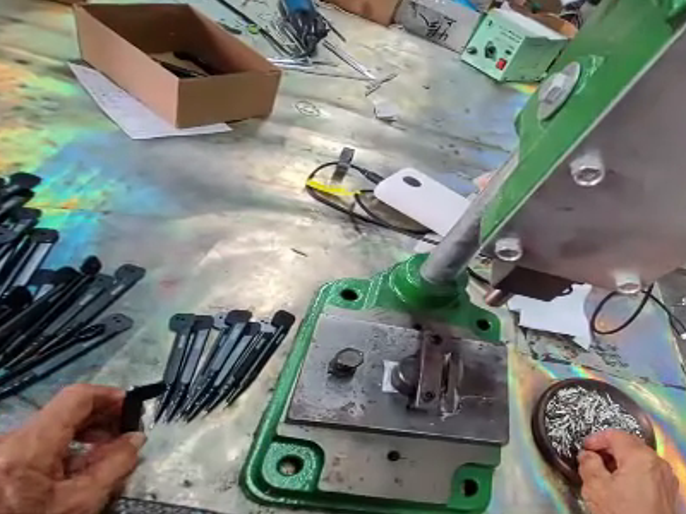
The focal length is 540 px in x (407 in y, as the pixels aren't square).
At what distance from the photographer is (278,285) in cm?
47.6

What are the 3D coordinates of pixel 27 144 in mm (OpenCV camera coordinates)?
(-241, -121, 524)

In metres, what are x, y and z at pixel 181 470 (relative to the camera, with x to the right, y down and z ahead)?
(-0.091, 0.172, 0.362)

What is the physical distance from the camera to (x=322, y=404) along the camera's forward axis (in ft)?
1.163

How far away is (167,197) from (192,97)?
0.427 ft

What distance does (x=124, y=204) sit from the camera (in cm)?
49.9

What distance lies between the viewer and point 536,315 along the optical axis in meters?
0.490

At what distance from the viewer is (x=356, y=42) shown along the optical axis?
2.726ft

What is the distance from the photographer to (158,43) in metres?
0.641

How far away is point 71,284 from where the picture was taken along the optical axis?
43.5cm

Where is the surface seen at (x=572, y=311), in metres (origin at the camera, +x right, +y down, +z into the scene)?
(0.236, 0.074, 0.515)

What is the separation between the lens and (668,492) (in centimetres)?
31.3

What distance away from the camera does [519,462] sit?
40.0 centimetres
